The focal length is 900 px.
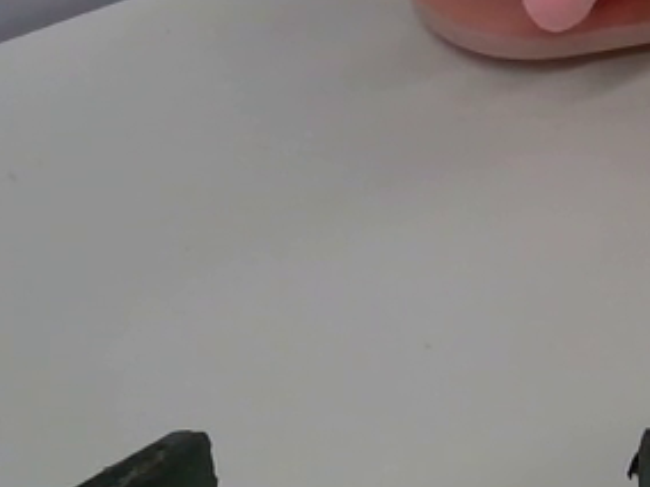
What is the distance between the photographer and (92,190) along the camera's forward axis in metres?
0.56

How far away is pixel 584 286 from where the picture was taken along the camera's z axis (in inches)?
16.86

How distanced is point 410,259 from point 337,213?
0.06 metres

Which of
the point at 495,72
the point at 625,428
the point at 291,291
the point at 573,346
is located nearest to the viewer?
the point at 625,428

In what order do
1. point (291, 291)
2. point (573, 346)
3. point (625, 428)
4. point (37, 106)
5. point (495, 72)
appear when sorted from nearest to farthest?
point (625, 428) < point (573, 346) < point (291, 291) < point (495, 72) < point (37, 106)

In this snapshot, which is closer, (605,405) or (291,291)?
(605,405)

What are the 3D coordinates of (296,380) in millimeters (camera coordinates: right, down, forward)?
(-13, 67, 439)

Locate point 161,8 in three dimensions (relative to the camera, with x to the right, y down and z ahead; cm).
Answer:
(-10.8, -15.9, 65.5)

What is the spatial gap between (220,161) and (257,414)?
17.5 cm

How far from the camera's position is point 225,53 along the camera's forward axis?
607 mm

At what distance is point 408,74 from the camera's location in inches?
21.77

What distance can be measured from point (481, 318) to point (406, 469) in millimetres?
86

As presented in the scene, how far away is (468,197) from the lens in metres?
0.48

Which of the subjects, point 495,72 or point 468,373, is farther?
point 495,72

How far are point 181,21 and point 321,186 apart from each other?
193 mm

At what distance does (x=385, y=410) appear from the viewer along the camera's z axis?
0.42 meters

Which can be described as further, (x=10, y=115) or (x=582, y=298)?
(x=10, y=115)

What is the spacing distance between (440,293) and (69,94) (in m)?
0.30

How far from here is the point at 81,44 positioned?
25.65 inches

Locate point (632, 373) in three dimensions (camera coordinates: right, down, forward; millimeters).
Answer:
(141, 59, 392)

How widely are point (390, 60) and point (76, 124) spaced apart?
201 mm

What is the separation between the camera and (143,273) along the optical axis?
1.668 feet

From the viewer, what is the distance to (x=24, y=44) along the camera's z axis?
66.7 cm
